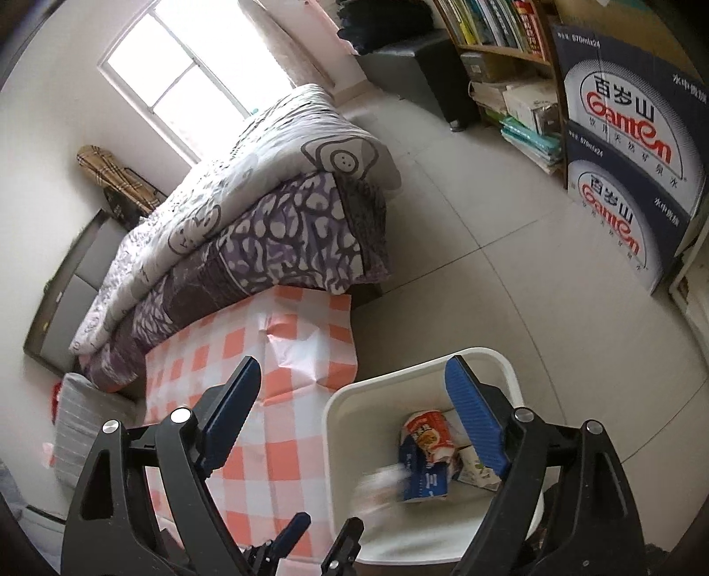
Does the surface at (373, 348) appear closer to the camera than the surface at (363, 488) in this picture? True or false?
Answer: false
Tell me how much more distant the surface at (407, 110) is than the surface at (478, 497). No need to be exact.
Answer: 924 mm
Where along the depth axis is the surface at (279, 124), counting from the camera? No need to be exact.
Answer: 711 mm
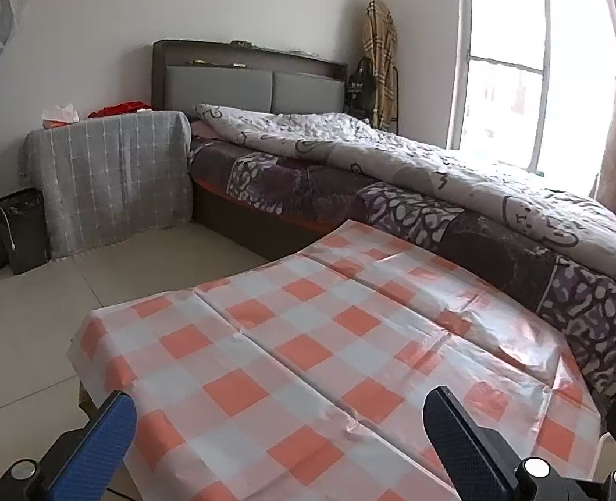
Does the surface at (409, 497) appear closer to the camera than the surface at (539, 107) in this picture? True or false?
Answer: true
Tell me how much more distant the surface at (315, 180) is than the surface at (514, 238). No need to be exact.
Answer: 351 mm
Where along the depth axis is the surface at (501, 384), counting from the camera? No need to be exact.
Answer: 415 mm
